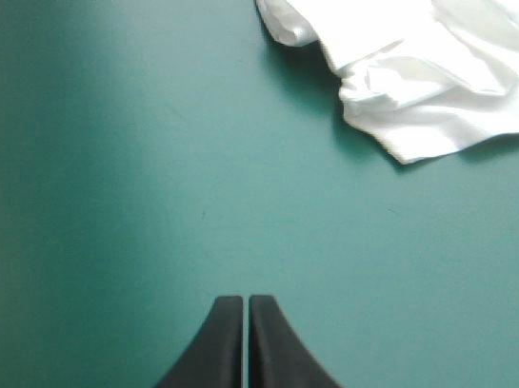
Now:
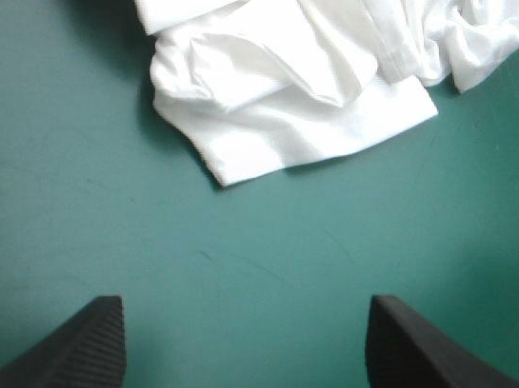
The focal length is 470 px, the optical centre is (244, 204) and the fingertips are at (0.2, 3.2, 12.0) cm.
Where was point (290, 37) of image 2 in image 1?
[448, 54]
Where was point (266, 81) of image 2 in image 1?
[430, 84]
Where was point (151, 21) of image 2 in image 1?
[335, 63]
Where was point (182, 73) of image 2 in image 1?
[361, 88]
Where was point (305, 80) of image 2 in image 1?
[464, 80]
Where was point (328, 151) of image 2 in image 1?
[496, 131]
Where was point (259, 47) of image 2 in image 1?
[420, 61]
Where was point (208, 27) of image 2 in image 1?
[377, 57]
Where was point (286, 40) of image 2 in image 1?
[443, 56]
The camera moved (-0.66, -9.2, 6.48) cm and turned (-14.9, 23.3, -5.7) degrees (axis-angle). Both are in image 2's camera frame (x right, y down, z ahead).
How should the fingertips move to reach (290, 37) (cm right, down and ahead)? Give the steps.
Match in image 1: (448, 54)
Lens distortion: small
With the camera's turn undone = (448, 54) rotated by (14.9, -23.3, 5.7) degrees = (275, -61)
Disparity in y = -61 - 37 = -98 px
Pixels from centre = -61 - 204 = -265 px
Depth = (focal length · move down - pixels from centre · move ahead) / disparity = (470 · (-9.2) - (-265) · 6.48) / (-98) = (-4324 - (-1717.2)) / (-98) = -2606.8 / (-98) = 26.6 cm
Right of the camera = (x - centre x) · depth / focal length = (290 - 244) · 26.6 / 470 = 2.6 cm
Down from the camera = (y - centre y) · depth / focal length = (37 - 204) · 26.6 / 470 = -9.5 cm
Offset = (right, down, depth) - fingertips = (2.6, -9.5, 26.6) - (0.2, 3.2, 12.0) = (2.4, -12.7, 14.6) cm
Between the fingers? no
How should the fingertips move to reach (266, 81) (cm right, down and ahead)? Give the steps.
Match in image 1: (430, 84)
Lens distortion: small
With the camera's turn undone = (430, 84) rotated by (14.9, -23.3, 5.7) degrees = (254, -33)
Disparity in y = -33 - 81 = -114 px
Pixels from centre = -33 - 204 = -237 px
Depth = (focal length · move down - pixels from centre · move ahead) / disparity = (470 · (-9.2) - (-237) · 6.48) / (-114) = (-4324 - (-1535.76)) / (-114) = -2788.24 / (-114) = 24.5 cm
Right of the camera = (x - centre x) · depth / focal length = (266 - 244) · 24.5 / 470 = 1.1 cm
Down from the camera = (y - centre y) · depth / focal length = (81 - 204) · 24.5 / 470 = -6.4 cm
Offset = (right, down, depth) - fingertips = (1.1, -6.4, 24.5) - (0.2, 3.2, 12.0) = (0.9, -9.6, 12.5) cm
Between the fingers? no
